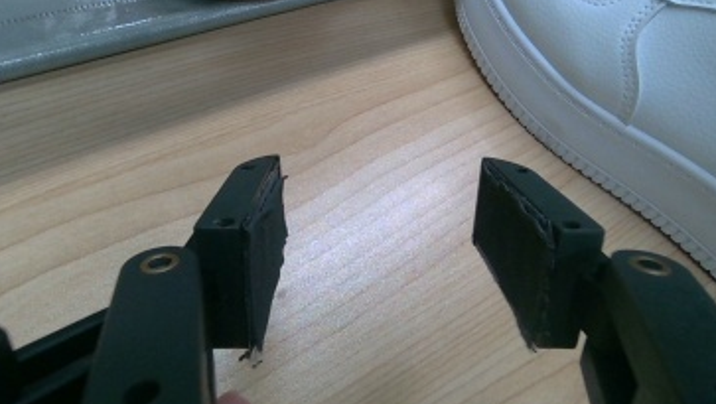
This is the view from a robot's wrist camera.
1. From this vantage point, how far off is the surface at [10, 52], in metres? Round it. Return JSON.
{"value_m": 0.16}
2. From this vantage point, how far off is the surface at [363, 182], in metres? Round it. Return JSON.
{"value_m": 0.17}
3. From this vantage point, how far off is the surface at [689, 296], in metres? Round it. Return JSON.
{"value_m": 0.07}
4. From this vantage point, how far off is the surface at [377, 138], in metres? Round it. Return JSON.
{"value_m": 0.18}
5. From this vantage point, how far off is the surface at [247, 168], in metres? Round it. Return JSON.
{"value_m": 0.10}
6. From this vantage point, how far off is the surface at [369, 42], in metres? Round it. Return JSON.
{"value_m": 0.21}
